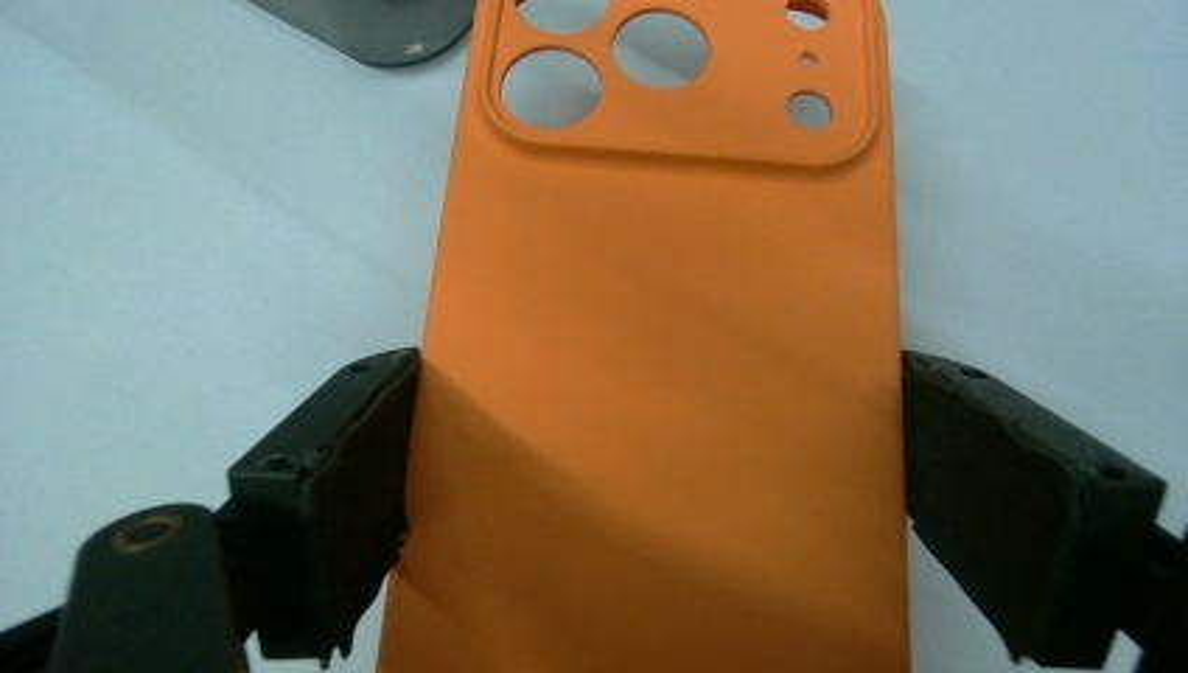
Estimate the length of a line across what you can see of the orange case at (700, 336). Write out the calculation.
Real span ≈ 6.4 cm
Edges: (427, 336), (898, 336)
Span in pixels = 898 − 427 = 471 px
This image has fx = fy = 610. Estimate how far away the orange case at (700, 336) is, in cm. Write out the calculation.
Distance = focal length × real span / span in pixels = 610 × 6.4 / 471 = 8.3 cm
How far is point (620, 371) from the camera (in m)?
0.081
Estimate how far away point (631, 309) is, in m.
0.083
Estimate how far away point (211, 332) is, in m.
0.137
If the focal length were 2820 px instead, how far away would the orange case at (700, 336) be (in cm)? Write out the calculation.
Distance = focal length × real span / span in pixels = 2820 × 6.4 / 471 = 38.3 cm
